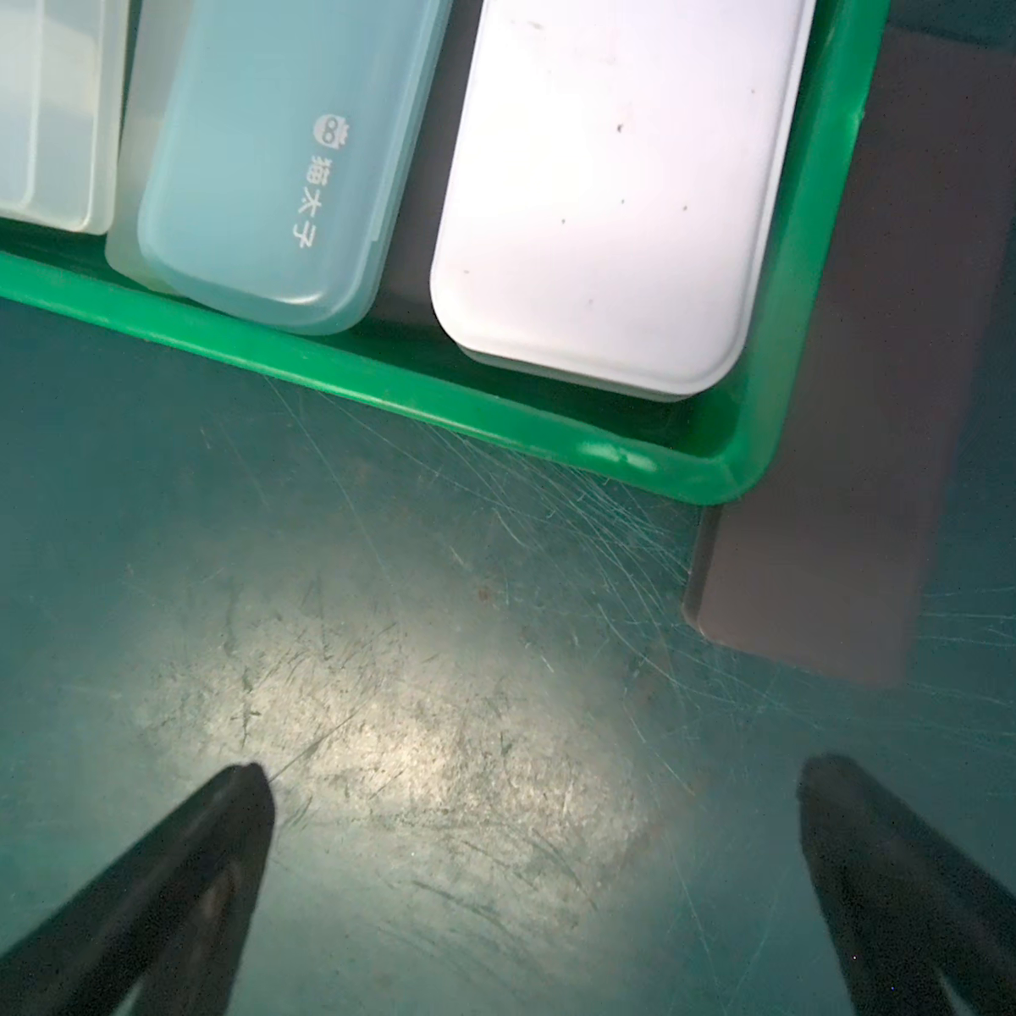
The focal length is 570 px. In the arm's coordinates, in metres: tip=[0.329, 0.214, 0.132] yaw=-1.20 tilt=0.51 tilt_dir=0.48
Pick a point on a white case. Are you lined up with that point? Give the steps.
White case: at (619, 184)
Where the gripper would land: (546, 645)
Gap right in the picture ≈ 0.021 m
Gap up in the picture ≈ 0.130 m
Picture right, in the arm's axes = (cos(yaw), sin(yaw)) = (cos(-1.20), sin(-1.20)) = (0.362, -0.932)
Picture up, in the arm's axes = (-sin(yaw), cos(yaw)) = (0.932, 0.362)
Move = gap right * picture right + gap up * picture up = 0.021 * (0.362, -0.932) + 0.130 * (0.932, 0.362) = (0.129, 0.027) m
Goal = tip + move = (0.329, 0.214) + (0.129, 0.027) = (0.458, 0.241) m
Distance to move = sqrt(0.129^2 + 0.027^2) = 0.132 m
Lined up (within 0.02 m)? 0.132 >= 0.02, so no
